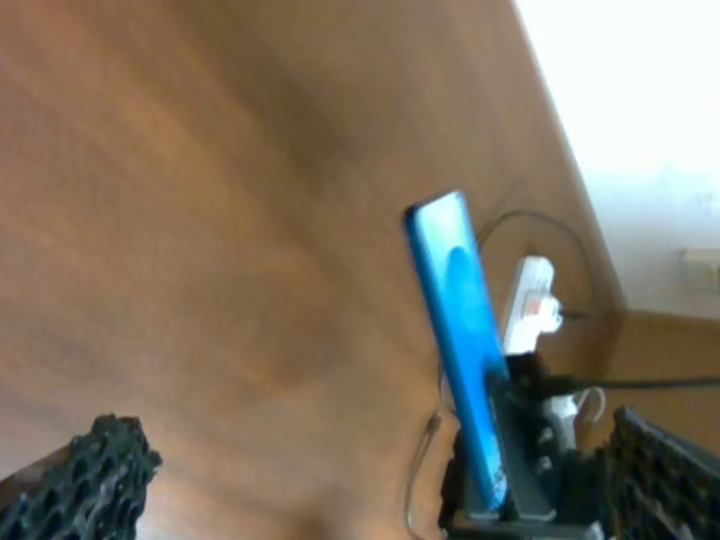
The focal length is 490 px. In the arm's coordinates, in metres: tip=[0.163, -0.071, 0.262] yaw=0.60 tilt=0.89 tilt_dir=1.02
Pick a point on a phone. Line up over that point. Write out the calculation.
Phone: at (444, 246)
Going straight down, the gripper lands at: (18, 285)
Gap right in the image ≈ 0.130 m
Gap up in the image ≈ 0.027 m
Image right, in the arm's axes = (cos(yaw), sin(yaw)) = (cos(0.60), sin(0.60)) = (0.825, 0.565)
Image up, in the arm's axes = (-sin(yaw), cos(yaw)) = (-0.565, 0.825)
Move = gap right × image right + gap up × image up = 0.130 × (0.825, 0.565) + 0.027 × (-0.565, 0.825) = (0.092, 0.096) m
New position = tip + move = (0.163, -0.071) + (0.092, 0.096) = (0.255, 0.025) m
Length of the move = √(0.092² + 0.096²) = 0.133 m
Lined up before moving (within 0.02 m)? 0.133 ≥ 0.02, so no
